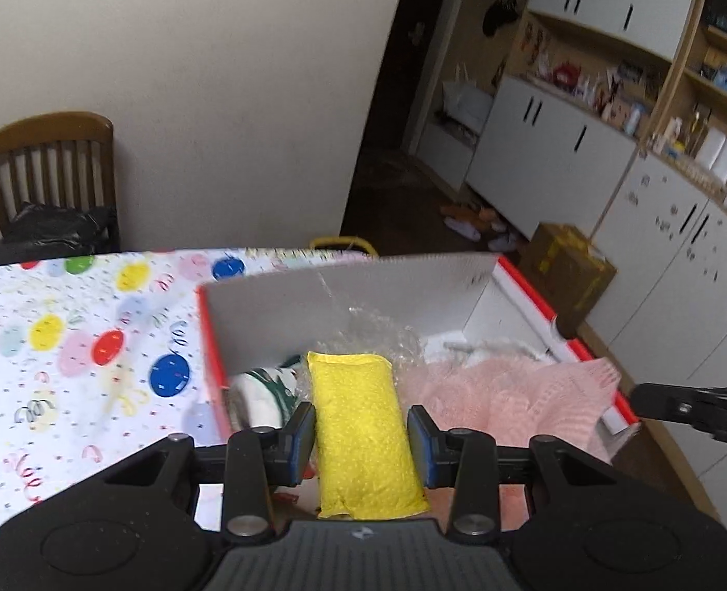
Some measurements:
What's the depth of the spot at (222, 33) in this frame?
774 mm.
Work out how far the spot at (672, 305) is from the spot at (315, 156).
1555 mm.
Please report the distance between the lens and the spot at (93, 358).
290 mm.
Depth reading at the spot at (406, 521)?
59 mm.
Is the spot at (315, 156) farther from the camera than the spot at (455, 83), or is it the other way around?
The spot at (455, 83).
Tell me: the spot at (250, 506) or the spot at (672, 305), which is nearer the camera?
The spot at (250, 506).
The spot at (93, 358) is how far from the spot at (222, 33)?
882 mm.
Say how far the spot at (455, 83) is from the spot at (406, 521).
3011 mm.
